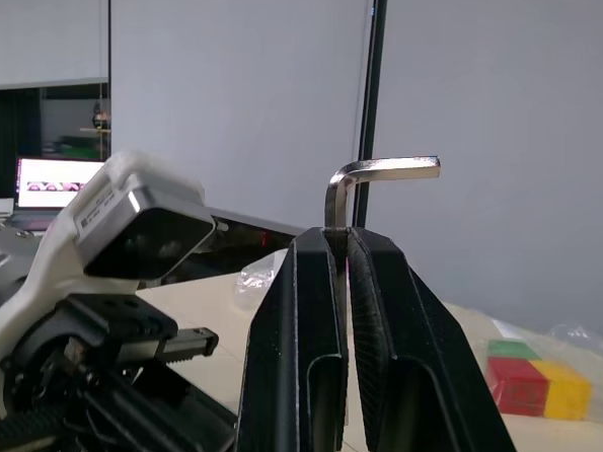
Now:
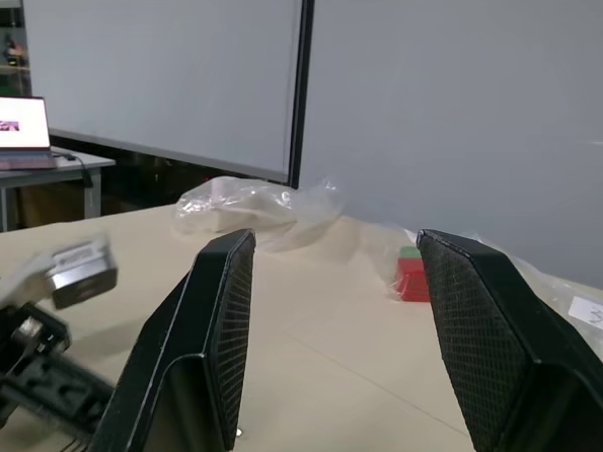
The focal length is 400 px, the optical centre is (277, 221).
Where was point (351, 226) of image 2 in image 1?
hidden
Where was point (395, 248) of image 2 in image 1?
[482, 342]
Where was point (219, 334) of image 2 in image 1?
on the gripper
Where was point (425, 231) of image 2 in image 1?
on the gripper
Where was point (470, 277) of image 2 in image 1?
on the gripper
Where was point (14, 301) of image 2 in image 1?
moved
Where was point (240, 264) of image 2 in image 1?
on the gripper
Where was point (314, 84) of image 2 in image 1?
[381, 153]
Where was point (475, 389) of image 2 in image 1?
on the gripper
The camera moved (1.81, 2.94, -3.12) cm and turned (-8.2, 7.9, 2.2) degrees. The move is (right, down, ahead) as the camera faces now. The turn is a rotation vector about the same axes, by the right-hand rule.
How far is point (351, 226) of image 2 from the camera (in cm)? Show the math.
Same point in image 1: hidden, so can't triangulate
Depth ~ 71.3 cm
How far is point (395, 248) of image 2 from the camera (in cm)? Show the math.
Same point in image 1: (482, 342)
Lens distortion: small
With the camera's turn undone = (482, 342) rotated by (8.2, -7.9, -2.2) degrees = (415, 270)
Disparity in y = 270 - 248 = 22 px
Pixels from centre = 270 - 221 = 49 px
Depth = (focal length * move down - pixels from centre * move ahead) / disparity = (400 * 2.94 - 49 * (-3.12)) / 22 = (1176 - (-152.88)) / 22 = 1328.88 / 22 = 60.4 cm
